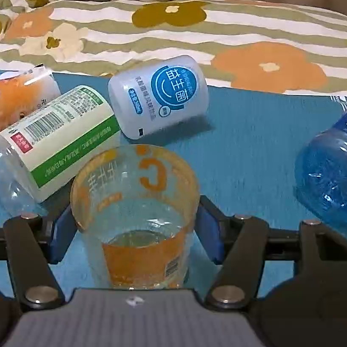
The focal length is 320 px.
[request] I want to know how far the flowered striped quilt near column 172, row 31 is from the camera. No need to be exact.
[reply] 89cm.
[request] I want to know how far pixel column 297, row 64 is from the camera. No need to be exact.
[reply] 73cm.
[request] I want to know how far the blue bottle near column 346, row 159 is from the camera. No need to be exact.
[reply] 18cm.
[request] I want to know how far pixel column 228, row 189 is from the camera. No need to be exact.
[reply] 24cm.
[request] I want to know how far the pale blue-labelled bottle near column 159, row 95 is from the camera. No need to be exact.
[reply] 25cm.
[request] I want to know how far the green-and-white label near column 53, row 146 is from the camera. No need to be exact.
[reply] 21cm.
